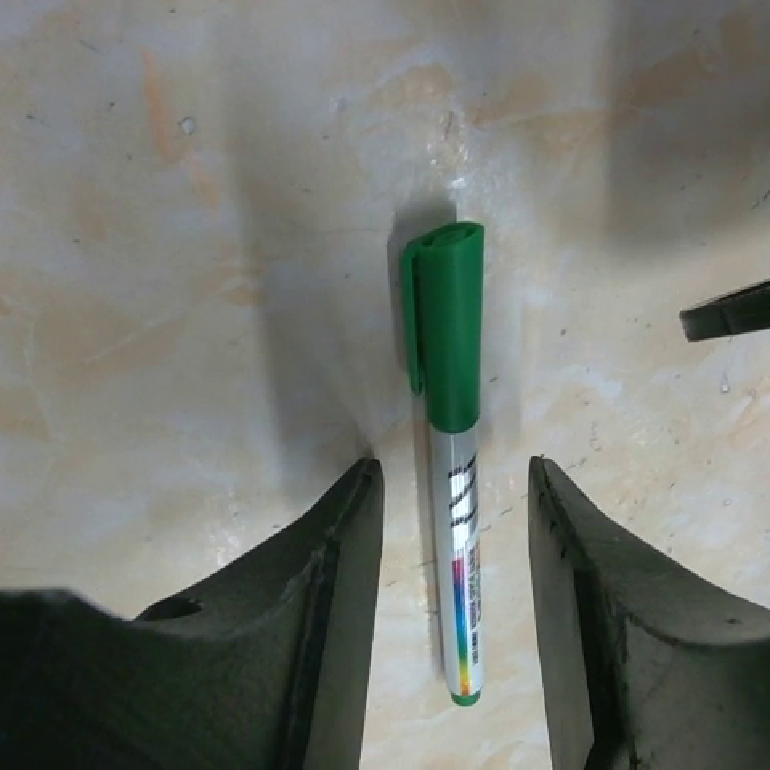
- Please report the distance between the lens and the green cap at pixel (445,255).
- About 12 cm.
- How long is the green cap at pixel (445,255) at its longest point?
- About 4 cm.
